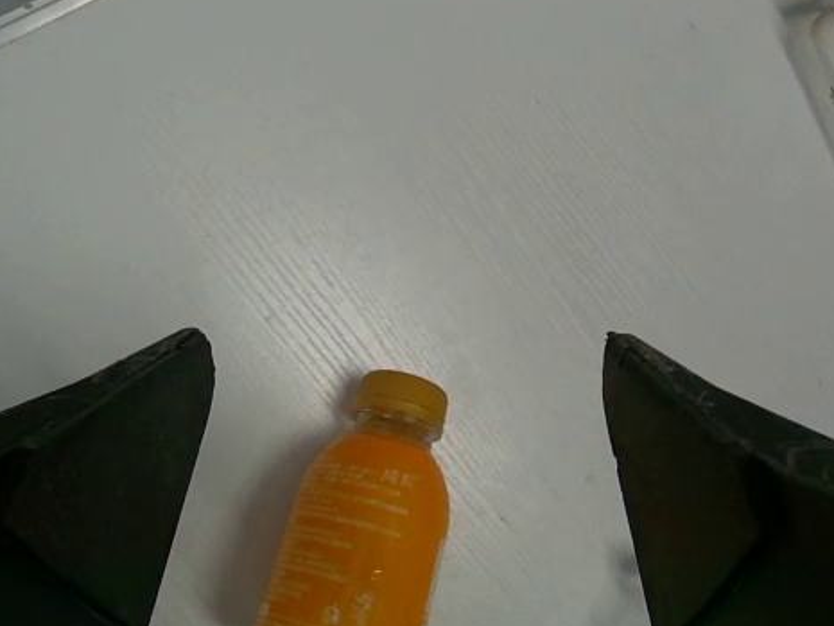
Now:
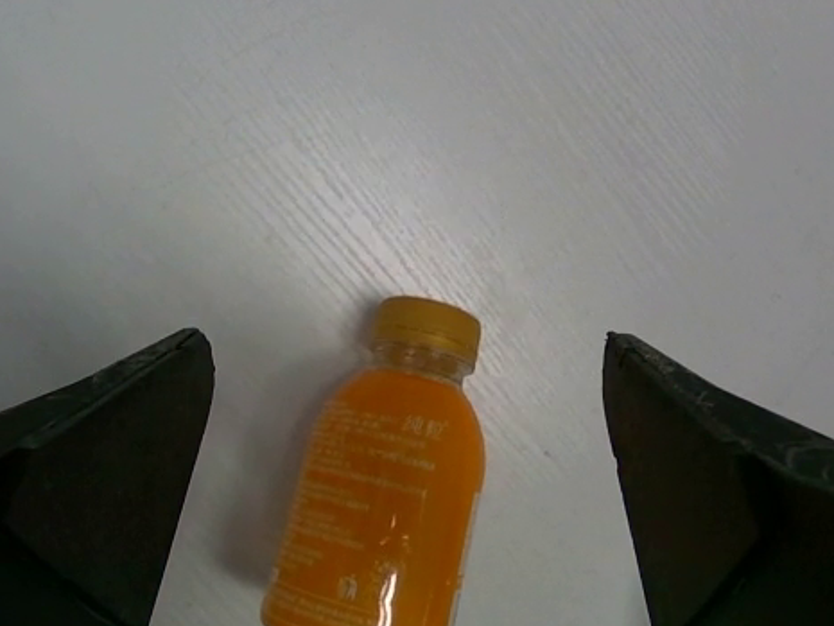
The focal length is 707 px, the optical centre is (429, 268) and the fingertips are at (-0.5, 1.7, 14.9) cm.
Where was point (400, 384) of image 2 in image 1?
[379, 443]
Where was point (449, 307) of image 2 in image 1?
[421, 380]
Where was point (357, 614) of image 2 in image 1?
out of view
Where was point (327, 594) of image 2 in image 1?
[313, 622]
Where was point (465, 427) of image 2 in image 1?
[434, 482]
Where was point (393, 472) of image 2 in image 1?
[373, 515]
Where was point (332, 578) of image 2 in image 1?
[318, 607]
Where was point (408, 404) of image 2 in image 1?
[386, 459]
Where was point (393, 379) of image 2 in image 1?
[373, 439]
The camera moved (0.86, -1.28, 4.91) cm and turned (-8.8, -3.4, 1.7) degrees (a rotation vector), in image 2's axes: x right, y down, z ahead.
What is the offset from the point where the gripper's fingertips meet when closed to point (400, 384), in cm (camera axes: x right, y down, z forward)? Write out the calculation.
In image 1: (379, 443)
Lens distortion: small
With the camera's turn undone = (379, 443) rotated by (8.8, 3.4, -1.7) degrees = (425, 332)
Parallax in y = 332 − 384 = -52 px
Pixels from centre = 332 − 268 = 64 px
Depth = (focal length × move down − pixels from centre × move ahead) ÷ parallax = (707 × (-1.28) − 64 × 4.91) ÷ (-52) = (-904.96 − 314.24) ÷ (-52) = -1219.2 ÷ (-52) = 23.4 cm
Right of the camera = (x − centre x) × depth ÷ focal length = (400 − 429) × 23.4 ÷ 707 = -1.0 cm
Down from the camera = (y − centre y) × depth ÷ focal length = (384 − 268) × 23.4 ÷ 707 = 3.8 cm
Offset = (right, down, depth) − fingertips = (-1.0, 3.8, 23.4) − (-0.5, 1.7, 14.9) = (-0.5, 2.1, 8.5) cm
Would the fingertips close on that exact spot? no
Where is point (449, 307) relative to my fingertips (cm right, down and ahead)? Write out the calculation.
In image 1: (421, 380)
Lens distortion: small
With the camera's turn undone = (421, 380) rotated by (8.8, 3.4, -1.7) degrees = (465, 270)
Parallax in y = 270 − 307 = -37 px
Pixels from centre = 270 − 268 = 2 px
Depth = (focal length × move down − pixels from centre × move ahead) ÷ parallax = (707 × (-1.28) − 2 × 4.91) ÷ (-37) = (-904.96 − 9.82) ÷ (-37) = -914.78 ÷ (-37) = 24.7 cm
Right of the camera = (x − centre x) × depth ÷ focal length = (449 − 429) × 24.7 ÷ 707 = 0.7 cm
Down from the camera = (y − centre y) × depth ÷ focal length = (307 − 268) × 24.7 ÷ 707 = 1.4 cm
Offset = (right, down, depth) − fingertips = (0.7, 1.4, 24.7) − (-0.5, 1.7, 14.9) = (1.2, -0.3, 9.8) cm
Would the fingertips close on that exact spot? no
